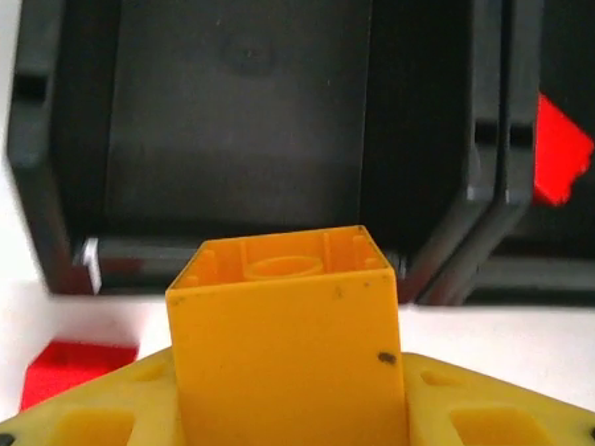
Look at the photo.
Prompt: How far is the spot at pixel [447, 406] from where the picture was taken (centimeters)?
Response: I'd estimate 7.2 centimeters.

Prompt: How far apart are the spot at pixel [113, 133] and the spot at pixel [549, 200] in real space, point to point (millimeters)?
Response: It's about 175 millimeters.

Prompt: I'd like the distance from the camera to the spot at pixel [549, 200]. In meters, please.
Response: That's 0.214 meters.

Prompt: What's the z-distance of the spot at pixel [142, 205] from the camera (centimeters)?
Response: Roughly 19.2 centimeters.

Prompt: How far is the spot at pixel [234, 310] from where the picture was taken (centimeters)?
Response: Its depth is about 7.1 centimeters.

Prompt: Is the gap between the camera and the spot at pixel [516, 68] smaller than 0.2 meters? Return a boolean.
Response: True

